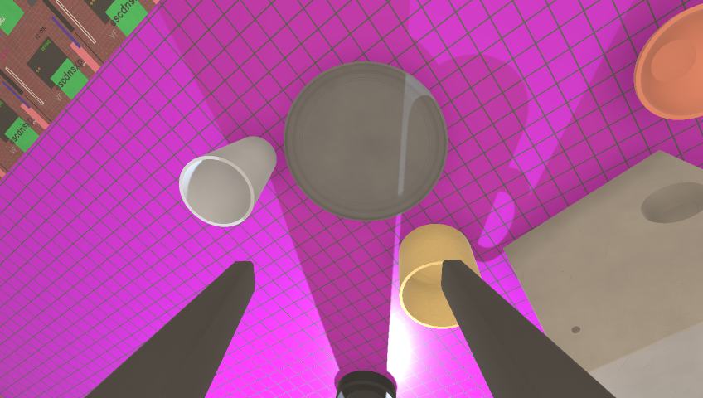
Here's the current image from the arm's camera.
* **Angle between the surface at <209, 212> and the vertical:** 6 degrees
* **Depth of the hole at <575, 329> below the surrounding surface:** 0.5 cm
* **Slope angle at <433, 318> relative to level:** 90 degrees
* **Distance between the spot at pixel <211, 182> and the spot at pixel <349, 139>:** 14.6 cm
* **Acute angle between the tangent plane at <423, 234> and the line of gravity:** 0 degrees
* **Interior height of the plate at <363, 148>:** 1.0 cm
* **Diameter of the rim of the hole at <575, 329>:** 0.7 cm
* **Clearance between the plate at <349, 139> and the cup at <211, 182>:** 1.3 cm
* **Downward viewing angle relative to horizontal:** 64 degrees
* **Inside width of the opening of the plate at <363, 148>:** 16.8 cm
